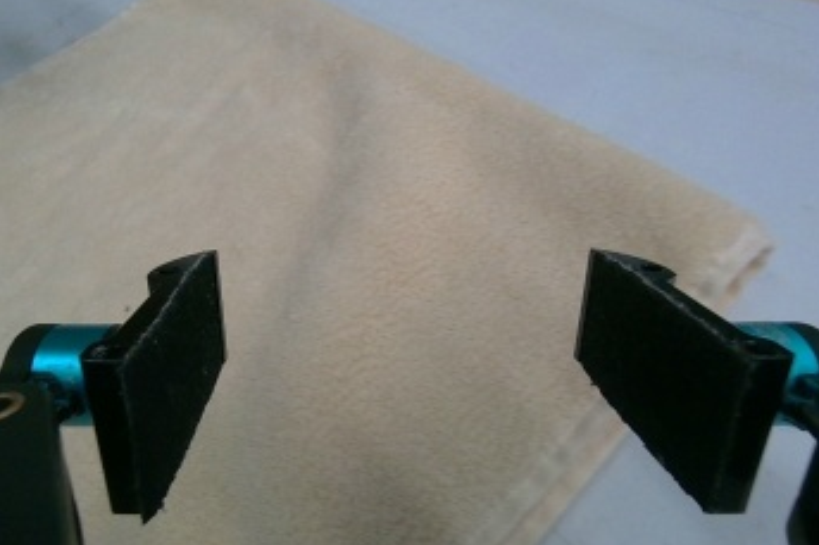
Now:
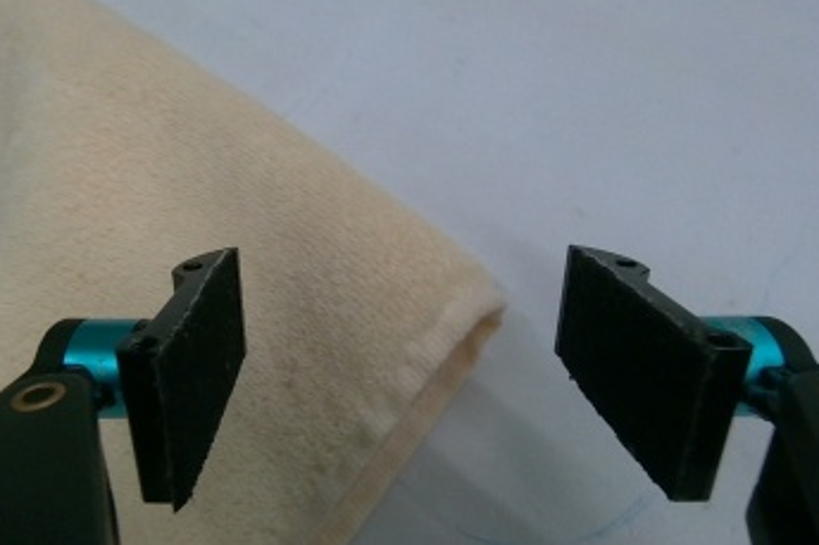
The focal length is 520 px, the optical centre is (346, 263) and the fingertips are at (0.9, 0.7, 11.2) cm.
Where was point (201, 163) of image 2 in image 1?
[511, 145]
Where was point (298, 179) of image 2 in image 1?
[598, 159]
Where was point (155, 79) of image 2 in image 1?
[465, 90]
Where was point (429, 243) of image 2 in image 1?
[703, 206]
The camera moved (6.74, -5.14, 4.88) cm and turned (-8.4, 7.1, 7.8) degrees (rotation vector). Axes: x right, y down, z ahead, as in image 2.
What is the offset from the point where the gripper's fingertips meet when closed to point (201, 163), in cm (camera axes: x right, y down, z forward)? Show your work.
Same point in image 1: (511, 145)
Lens distortion: small
Corrected for the turn = (511, 145) rotated by (8.4, -7.1, -7.8) degrees = (426, 49)
Shift in x = 426 − 201 = 225 px
Pixels from centre = 426 − 346 = 80 px
Depth = (focal length × move right − pixels from centre × move ahead) / shift = (520 × 6.74 − 80 × 4.88) / 225 = (3504.8 − 390.4) / 225 = 3114.4 / 225 = 13.8 cm
Right of the camera = (x − centre x) × depth / focal length = (201 − 346) × 13.8 / 520 = -3.8 cm
Down from the camera = (y − centre y) × depth / focal length = (163 − 263) × 13.8 / 520 = -2.7 cm
Offset = (right, down, depth) − fingertips = (-3.8, -2.7, 13.8) − (0.9, 0.7, 11.2) = (-4.7, -3.4, 2.6) cm
Between the fingers? no
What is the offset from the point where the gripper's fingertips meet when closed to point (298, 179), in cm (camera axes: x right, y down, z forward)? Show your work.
Same point in image 1: (598, 159)
Lens distortion: small
Corrected for the turn = (598, 159) rotated by (8.4, -7.1, -7.8) degrees = (511, 55)
Shift in x = 511 − 298 = 213 px
Pixels from centre = 511 − 346 = 165 px
Depth = (focal length × move right − pixels from centre × move ahead) / shift = (520 × 6.74 − 165 × 4.88) / 213 = (3504.8 − 805.2) / 213 = 2699.6 / 213 = 12.7 cm
Right of the camera = (x − centre x) × depth / focal length = (298 − 346) × 12.7 / 520 = -1.2 cm
Down from the camera = (y − centre y) × depth / focal length = (179 − 263) × 12.7 / 520 = -2.1 cm
Offset = (right, down, depth) − fingertips = (-1.2, -2.1, 12.7) − (0.9, 0.7, 11.2) = (-2.1, -2.8, 1.5) cm
Between the fingers? no
